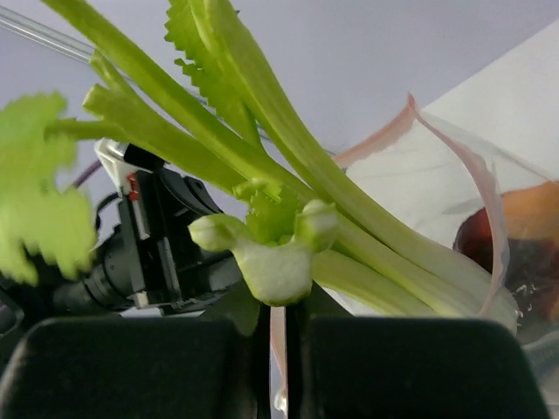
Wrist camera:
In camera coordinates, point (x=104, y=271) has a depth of 0.244 meters.
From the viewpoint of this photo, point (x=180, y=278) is 0.216 meters away.
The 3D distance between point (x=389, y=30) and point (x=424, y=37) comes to 0.055 meters.
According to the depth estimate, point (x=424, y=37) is 0.529 meters from the camera.
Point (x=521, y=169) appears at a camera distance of 0.426 meters.
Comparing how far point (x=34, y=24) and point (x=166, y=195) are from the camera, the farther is point (x=34, y=24).
